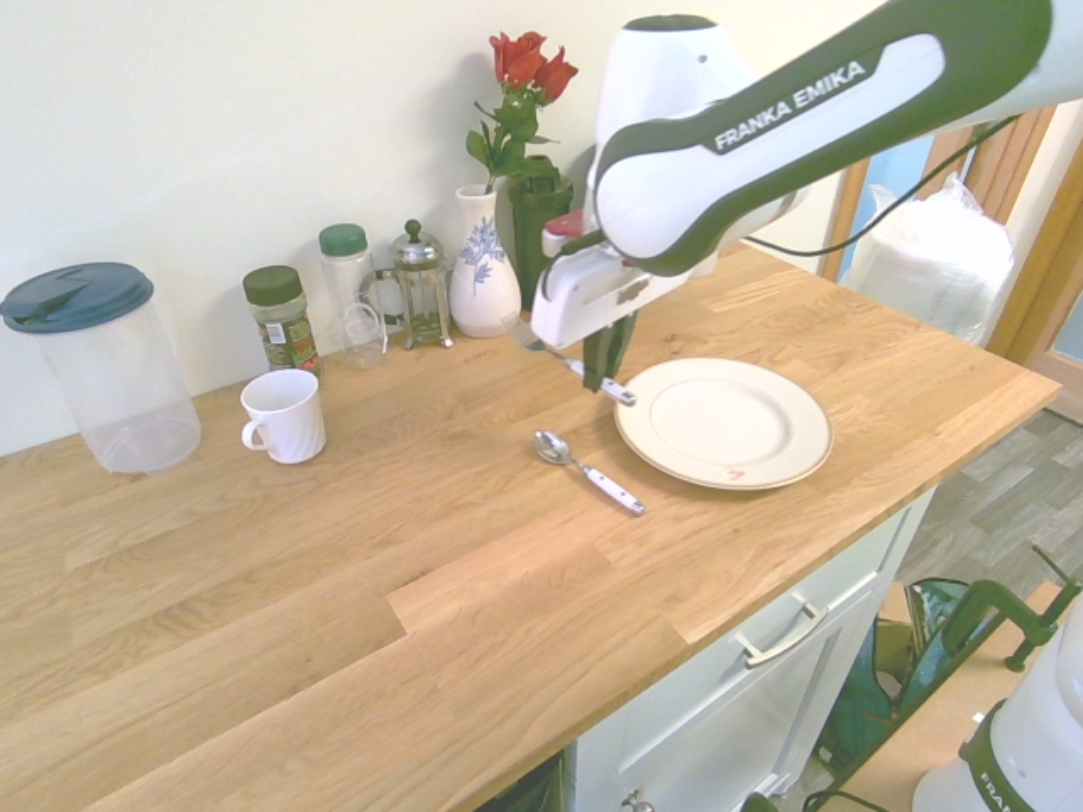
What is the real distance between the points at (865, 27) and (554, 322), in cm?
31.5
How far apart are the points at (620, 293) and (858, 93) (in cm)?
30.3
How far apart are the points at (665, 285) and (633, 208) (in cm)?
25.3
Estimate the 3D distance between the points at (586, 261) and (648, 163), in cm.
16.9
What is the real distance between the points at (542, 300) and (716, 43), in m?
0.230
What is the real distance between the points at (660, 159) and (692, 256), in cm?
6.2
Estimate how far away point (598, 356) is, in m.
0.676
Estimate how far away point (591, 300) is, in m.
0.586
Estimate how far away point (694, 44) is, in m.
0.458
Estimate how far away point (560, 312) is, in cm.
56.3
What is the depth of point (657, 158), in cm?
39.8
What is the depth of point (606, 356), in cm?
67.1
